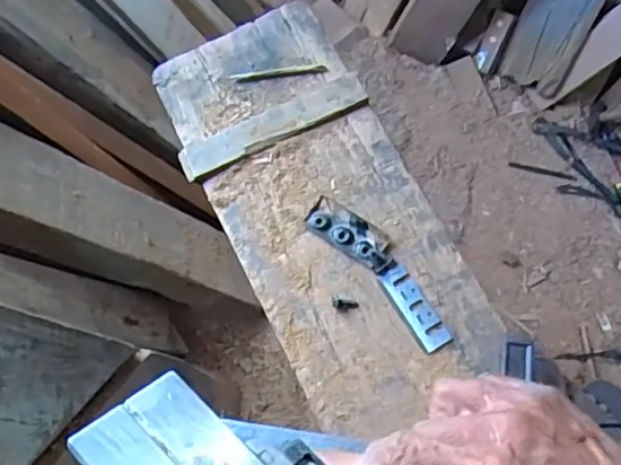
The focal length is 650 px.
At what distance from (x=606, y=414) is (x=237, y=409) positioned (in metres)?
0.64

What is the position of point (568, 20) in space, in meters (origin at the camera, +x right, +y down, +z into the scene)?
(0.470, -0.386, 1.179)

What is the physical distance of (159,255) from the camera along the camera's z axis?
930 mm

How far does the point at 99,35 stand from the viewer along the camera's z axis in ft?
3.12

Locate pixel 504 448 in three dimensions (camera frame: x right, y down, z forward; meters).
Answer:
(0.088, 0.098, 0.292)

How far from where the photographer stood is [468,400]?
0.34 m

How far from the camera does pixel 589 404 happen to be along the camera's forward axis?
1.13 metres

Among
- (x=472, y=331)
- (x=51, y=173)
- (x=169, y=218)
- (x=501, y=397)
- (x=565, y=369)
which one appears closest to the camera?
(x=501, y=397)

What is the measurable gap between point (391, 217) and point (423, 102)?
70.8cm

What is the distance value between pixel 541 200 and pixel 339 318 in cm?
79.0

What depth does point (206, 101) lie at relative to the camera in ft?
2.20

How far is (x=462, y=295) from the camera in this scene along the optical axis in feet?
1.92

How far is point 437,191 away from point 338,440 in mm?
775

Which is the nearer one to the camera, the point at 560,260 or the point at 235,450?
the point at 235,450

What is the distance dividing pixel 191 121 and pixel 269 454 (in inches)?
15.26

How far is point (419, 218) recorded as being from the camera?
61.4cm

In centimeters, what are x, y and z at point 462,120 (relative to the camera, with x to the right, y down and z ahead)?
(29.7, -21.9, 126.3)

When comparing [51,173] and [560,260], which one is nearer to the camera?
[51,173]

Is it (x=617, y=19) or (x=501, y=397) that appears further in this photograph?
(x=617, y=19)

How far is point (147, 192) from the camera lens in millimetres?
978

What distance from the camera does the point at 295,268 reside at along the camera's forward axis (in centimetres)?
60.4

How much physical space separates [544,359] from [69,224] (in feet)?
2.75

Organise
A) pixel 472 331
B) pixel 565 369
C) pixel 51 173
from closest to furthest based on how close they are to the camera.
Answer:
pixel 472 331 → pixel 51 173 → pixel 565 369
